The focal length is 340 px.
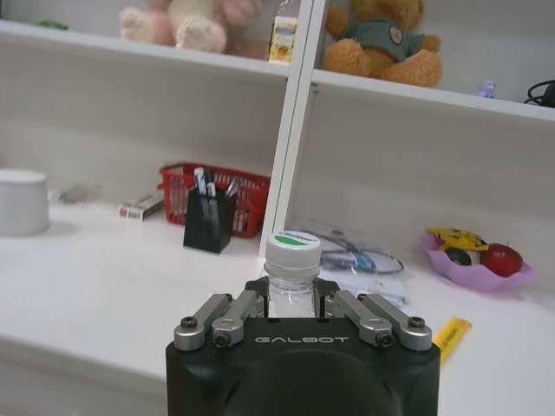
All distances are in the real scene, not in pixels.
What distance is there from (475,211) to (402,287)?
0.346 metres

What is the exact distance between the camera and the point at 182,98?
83.4 centimetres

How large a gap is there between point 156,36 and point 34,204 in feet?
1.216

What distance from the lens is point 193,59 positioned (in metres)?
0.577

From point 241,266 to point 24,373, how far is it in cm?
32.7

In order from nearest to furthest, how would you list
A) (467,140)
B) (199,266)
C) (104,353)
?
1. (104,353)
2. (199,266)
3. (467,140)

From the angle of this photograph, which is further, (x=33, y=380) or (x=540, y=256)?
(x=540, y=256)

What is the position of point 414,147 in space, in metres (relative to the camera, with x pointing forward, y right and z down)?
(0.785, 0.325, -0.146)

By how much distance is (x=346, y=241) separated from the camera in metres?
0.707

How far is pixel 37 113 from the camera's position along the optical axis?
90.1cm

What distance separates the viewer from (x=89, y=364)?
0.337 metres

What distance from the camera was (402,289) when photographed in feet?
1.929

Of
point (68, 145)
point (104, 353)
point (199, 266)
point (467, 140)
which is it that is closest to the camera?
point (104, 353)

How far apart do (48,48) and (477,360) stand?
3.332 feet

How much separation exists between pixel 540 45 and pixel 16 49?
1.226 metres

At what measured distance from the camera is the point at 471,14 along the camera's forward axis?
70.4 centimetres

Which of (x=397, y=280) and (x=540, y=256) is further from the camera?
(x=540, y=256)

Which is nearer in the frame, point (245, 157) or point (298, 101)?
point (298, 101)

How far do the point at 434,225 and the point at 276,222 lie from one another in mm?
433

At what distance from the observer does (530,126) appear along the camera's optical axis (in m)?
0.650

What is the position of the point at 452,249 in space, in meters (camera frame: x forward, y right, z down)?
(0.711, 0.375, 0.081)

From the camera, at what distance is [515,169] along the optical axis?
0.763 meters

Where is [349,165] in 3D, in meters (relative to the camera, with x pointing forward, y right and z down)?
(0.818, 0.181, -0.107)
